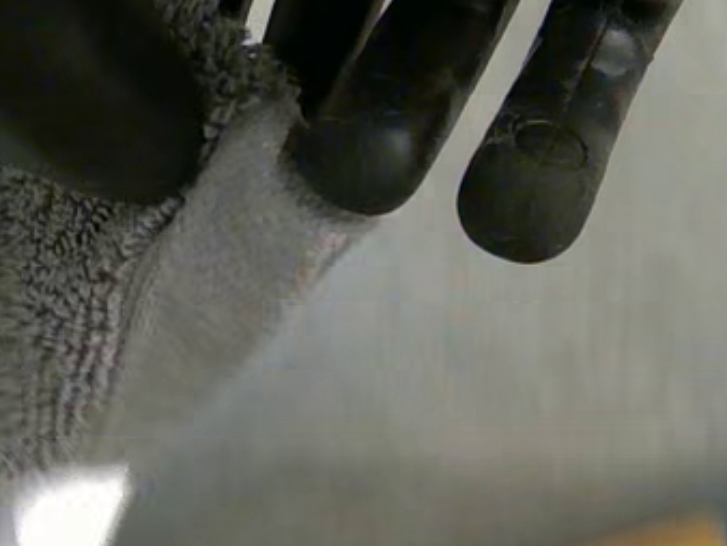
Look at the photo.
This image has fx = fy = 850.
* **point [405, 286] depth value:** 0.755 meters
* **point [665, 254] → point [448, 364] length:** 0.207 meters
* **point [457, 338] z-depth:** 0.778 meters
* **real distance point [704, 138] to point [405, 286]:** 0.261 meters
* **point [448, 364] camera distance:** 0.793 meters
